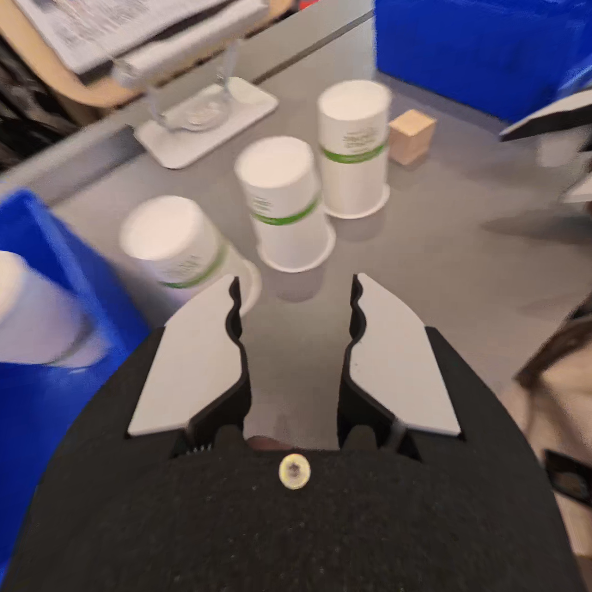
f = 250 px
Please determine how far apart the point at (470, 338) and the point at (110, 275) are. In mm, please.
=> Approx. 394 millimetres
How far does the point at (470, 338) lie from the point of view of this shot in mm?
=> Approx. 231 millimetres
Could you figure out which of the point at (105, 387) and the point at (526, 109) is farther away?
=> The point at (526, 109)
